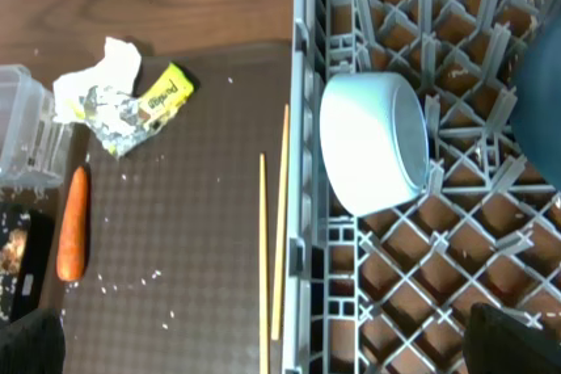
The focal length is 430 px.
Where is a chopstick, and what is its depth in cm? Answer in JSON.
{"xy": [262, 159], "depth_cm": 45.4}
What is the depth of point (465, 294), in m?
0.360
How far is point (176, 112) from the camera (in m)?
0.508
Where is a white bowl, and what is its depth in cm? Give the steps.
Position in the image: (372, 130)
Edge pixels: (361, 74), (387, 208)
Span in pixels = √((387 − 361)² + (208 − 74)²) = 136 px
Physical span ≈ 10.2 cm
Depth = focal length × physical span ÷ span in pixels = 430 × 10.2 ÷ 136 = 32.2 cm
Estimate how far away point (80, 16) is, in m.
0.607
